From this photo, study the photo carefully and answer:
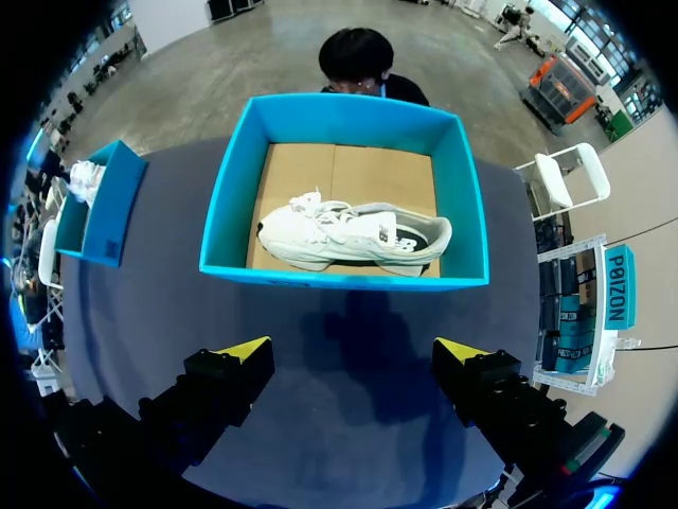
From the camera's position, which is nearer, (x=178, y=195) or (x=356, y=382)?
(x=356, y=382)

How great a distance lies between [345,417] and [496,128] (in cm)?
240.9

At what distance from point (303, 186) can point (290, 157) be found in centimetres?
7.6

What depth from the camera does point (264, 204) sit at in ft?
1.26

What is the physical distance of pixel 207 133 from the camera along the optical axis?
4.054 feet

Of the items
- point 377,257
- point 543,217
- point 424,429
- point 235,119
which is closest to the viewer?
point 377,257

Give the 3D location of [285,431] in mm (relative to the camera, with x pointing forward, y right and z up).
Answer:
(317, -129, -322)

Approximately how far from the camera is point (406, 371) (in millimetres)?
361

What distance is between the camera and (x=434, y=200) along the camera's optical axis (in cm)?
42.1

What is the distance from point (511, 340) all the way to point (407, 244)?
344 millimetres

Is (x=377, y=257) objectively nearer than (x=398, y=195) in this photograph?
Yes

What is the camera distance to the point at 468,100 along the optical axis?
158.1 centimetres

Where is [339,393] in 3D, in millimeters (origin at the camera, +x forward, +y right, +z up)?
(343, -25, -235)

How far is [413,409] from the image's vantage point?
34.7cm

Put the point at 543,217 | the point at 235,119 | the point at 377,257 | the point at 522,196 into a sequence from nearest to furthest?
the point at 377,257 < the point at 522,196 < the point at 543,217 < the point at 235,119

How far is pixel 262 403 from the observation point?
0.32 metres

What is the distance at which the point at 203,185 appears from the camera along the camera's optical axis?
387 millimetres

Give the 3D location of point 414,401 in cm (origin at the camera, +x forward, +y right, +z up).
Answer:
(35.1, 11.5, -26.6)

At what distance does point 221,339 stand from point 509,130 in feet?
8.69

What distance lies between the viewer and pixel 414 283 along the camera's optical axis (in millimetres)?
247

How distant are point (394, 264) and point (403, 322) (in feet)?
0.35

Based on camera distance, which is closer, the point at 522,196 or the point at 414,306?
the point at 414,306

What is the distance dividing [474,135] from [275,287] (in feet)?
6.38
